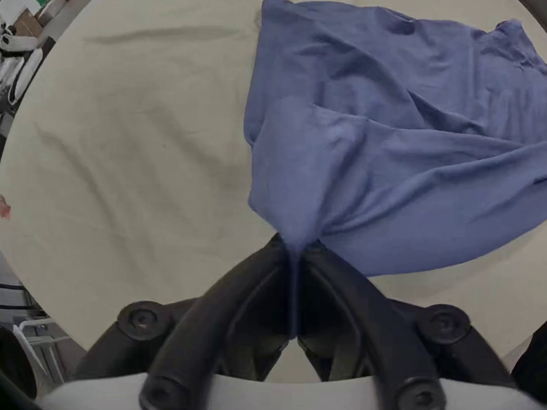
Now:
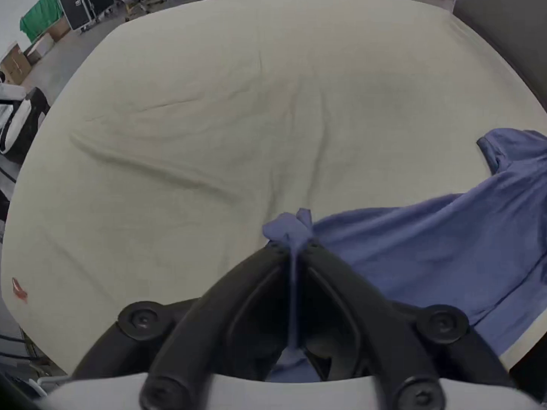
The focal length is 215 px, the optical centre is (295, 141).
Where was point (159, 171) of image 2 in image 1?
[171, 35]
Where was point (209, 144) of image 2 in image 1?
[228, 10]
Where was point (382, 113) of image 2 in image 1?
[409, 2]
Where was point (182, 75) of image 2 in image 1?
out of view
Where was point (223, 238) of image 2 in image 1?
[233, 79]
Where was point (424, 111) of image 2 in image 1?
[451, 12]
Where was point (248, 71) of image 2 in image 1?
out of view
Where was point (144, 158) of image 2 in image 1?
[158, 30]
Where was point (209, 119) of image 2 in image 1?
out of view
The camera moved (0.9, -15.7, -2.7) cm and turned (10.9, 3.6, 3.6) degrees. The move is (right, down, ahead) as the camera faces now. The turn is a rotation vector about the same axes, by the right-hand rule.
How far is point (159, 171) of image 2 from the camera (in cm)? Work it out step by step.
Same point in image 1: (171, 35)
Lens distortion: too large to triangulate
Estimated depth ≈ 32.7 cm
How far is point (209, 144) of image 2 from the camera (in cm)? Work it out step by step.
Same point in image 1: (228, 10)
Lens distortion: too large to triangulate
Estimated depth ≈ 36.1 cm
